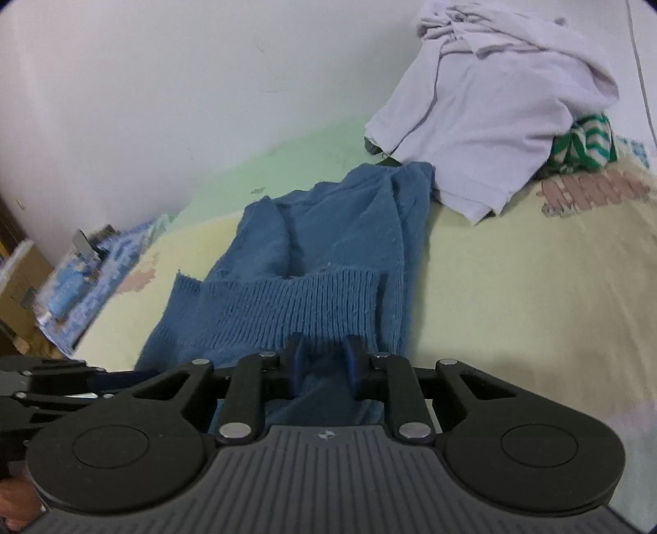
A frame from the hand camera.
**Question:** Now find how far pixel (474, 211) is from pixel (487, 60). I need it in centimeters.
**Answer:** About 19.4 centimeters apart.

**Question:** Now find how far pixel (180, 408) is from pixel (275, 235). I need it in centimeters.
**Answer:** About 22.5 centimeters apart.

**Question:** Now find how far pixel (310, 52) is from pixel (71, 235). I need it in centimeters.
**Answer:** About 135.2 centimeters apart.

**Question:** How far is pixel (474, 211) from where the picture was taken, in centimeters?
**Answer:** Close to 22.1 centimeters.

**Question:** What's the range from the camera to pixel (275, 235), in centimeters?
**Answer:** 27.7 centimeters.

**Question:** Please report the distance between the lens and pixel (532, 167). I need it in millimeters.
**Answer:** Maybe 204 millimeters.

